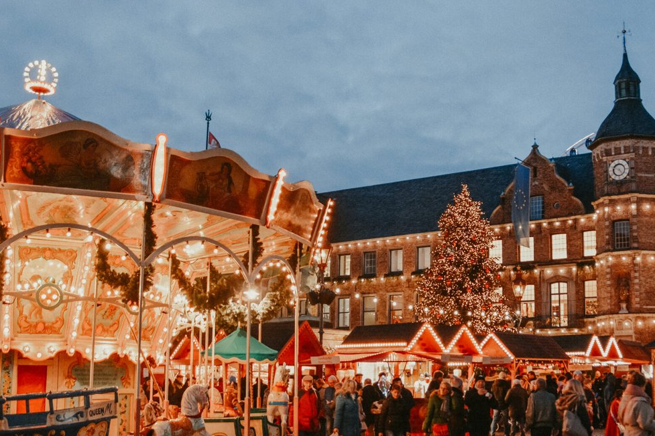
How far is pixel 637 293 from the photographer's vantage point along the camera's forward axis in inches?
1488

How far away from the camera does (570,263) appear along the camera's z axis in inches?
1603

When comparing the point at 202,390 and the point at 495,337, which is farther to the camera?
the point at 495,337

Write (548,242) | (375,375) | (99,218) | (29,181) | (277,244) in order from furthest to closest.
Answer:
(548,242)
(375,375)
(277,244)
(99,218)
(29,181)

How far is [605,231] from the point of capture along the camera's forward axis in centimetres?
3895

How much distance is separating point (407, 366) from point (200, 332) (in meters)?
10.9

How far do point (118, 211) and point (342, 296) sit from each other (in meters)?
36.5

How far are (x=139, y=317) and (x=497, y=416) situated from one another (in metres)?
14.8

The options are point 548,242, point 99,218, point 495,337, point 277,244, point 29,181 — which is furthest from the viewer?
point 548,242

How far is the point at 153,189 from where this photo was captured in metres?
10.3

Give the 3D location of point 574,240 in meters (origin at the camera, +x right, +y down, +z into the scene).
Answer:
(12.74, 1.14, 41.28)

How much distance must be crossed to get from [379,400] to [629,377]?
929cm

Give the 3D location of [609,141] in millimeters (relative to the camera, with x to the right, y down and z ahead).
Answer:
(13869, -3761, 39343)

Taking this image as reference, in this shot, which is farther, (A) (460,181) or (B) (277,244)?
(A) (460,181)

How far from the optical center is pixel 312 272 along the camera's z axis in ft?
54.7

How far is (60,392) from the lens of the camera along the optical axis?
1060 cm

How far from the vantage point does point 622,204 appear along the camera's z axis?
127 feet

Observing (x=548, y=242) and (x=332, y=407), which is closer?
(x=332, y=407)

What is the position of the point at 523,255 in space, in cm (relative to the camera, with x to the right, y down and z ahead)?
(1050, 200, 4287)

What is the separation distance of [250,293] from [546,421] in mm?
5030

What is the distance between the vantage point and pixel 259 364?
22.5m

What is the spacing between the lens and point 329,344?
45.6 metres

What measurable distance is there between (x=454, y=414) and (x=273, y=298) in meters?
3.81
